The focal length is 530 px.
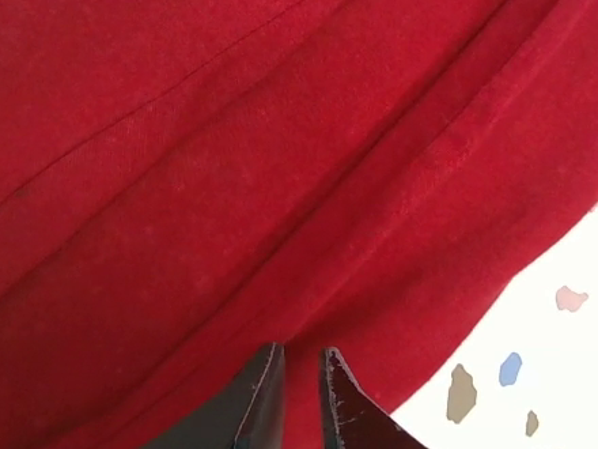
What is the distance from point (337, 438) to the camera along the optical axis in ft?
0.264

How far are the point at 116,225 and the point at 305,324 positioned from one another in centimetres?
6.9

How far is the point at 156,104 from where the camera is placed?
0.158 m

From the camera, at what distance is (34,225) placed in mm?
154

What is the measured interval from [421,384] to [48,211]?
14.2 centimetres

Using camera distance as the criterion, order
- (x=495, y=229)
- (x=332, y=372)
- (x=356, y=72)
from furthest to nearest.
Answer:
(x=495, y=229) → (x=356, y=72) → (x=332, y=372)

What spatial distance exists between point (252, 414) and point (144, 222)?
88mm

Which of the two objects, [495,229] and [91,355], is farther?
[495,229]

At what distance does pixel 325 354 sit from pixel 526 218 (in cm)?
11.3

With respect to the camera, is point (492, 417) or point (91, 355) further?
point (492, 417)

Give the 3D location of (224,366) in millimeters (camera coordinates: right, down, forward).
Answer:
(-24, 47, 173)

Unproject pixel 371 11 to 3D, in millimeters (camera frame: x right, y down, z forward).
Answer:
(24, -68, 176)

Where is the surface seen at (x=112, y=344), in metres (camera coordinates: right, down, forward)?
(-0.058, 0.037, 0.165)

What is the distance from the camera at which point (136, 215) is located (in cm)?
16.3

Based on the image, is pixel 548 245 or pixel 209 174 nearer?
pixel 209 174

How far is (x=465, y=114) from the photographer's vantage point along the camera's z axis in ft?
0.613

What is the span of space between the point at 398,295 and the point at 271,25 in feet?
0.324

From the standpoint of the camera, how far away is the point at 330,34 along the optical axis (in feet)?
0.565

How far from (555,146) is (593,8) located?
0.052 meters

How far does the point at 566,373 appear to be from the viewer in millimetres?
226

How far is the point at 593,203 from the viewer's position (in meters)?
0.209

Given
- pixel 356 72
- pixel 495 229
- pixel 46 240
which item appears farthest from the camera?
pixel 495 229

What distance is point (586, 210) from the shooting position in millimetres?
209
